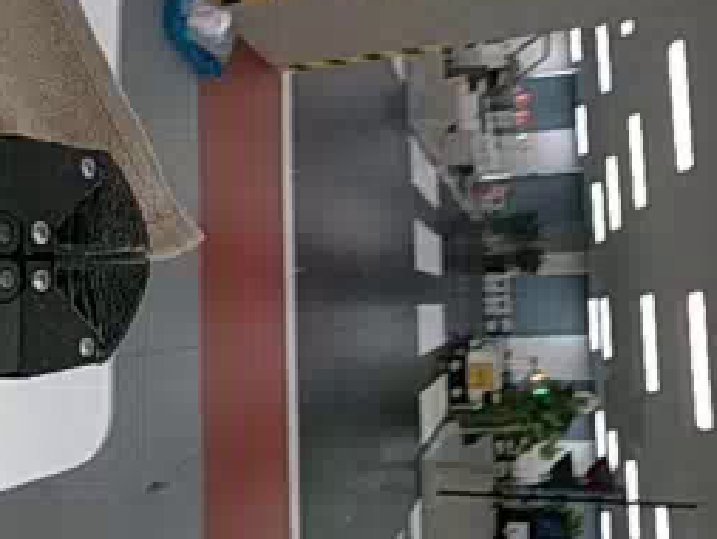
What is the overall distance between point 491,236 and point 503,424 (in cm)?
707.2

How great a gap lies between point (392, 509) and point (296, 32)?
4.008m

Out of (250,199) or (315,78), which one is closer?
(250,199)

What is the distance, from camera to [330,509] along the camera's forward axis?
359.0cm

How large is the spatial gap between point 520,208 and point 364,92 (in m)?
10.415

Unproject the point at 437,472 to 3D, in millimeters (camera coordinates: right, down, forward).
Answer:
(843, 2163, 6631)

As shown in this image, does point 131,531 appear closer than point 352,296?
Yes

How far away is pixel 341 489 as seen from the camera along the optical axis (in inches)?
149.96

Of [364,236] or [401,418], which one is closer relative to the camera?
[364,236]

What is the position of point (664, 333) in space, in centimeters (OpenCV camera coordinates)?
(359.4, 74.8, 724.8)

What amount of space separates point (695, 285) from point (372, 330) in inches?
129.51

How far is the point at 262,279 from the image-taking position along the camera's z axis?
2.799 metres

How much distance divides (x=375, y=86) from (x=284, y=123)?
7.732 ft

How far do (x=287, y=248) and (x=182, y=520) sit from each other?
56.45 inches

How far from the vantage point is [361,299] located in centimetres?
446.6

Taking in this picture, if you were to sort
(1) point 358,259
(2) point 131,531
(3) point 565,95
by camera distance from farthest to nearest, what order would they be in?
(3) point 565,95
(1) point 358,259
(2) point 131,531

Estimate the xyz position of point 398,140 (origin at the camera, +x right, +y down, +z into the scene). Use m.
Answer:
(0.393, -1.295, 6.142)

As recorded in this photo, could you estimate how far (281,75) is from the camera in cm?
311.4

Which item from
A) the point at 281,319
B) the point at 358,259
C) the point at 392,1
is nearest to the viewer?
the point at 392,1

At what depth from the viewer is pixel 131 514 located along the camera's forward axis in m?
1.807

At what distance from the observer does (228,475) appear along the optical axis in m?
2.408

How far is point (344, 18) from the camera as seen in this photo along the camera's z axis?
2.504 m

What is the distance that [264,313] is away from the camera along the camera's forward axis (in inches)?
110.57
